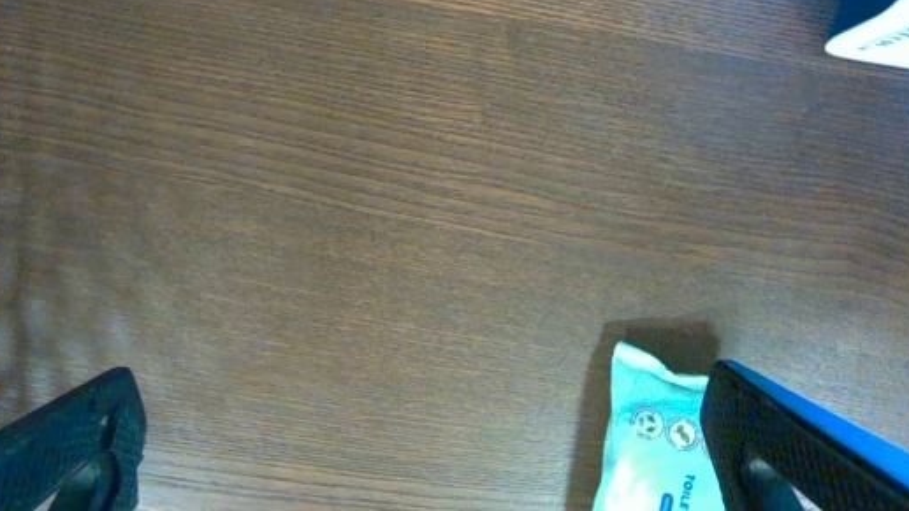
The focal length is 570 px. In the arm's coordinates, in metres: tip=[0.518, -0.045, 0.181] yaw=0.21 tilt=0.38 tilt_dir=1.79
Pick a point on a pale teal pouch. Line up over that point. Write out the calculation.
Pale teal pouch: at (658, 473)
Going straight down, the gripper lands at: (427, 233)
Error right in the image ≈ 0.109 m
Error up in the image ≈ -0.110 m
Image right, in the arm's axes = (cos(yaw), sin(yaw)) = (cos(0.21), sin(0.21)) = (0.978, 0.208)
Image up, in the arm's axes = (-sin(yaw), cos(yaw)) = (-0.208, 0.978)
Move = error right × image right + error up × image up = 0.109 × (0.978, 0.208) + (-0.110) × (-0.208, 0.978) = (0.129, -0.085) m
Target = tip + move = (0.518, -0.045) + (0.129, -0.085) = (0.647, -0.130) m
Length of the move = √(0.129² + (-0.085)²) = 0.154 m
Already lined up (within 0.02 m)? 0.154 ≥ 0.02, so no
